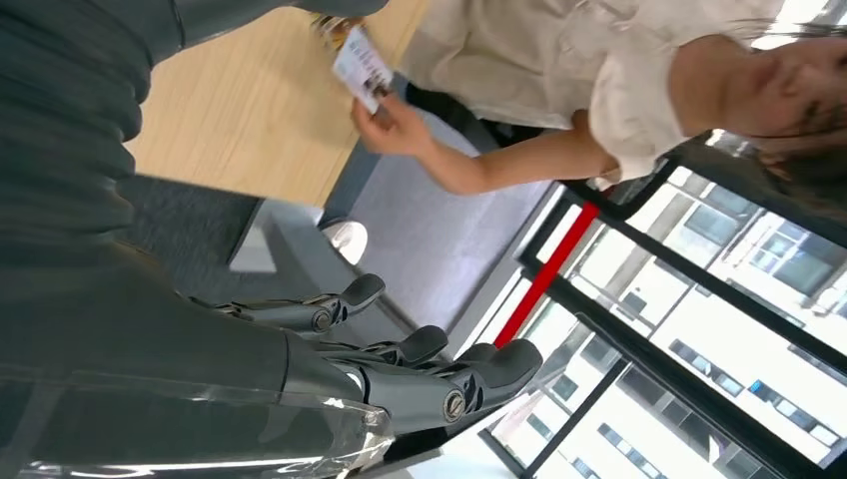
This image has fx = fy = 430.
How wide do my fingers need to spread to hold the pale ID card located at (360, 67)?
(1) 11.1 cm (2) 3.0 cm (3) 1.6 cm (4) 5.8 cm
4
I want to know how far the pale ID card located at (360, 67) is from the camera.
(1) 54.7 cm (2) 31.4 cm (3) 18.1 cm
1
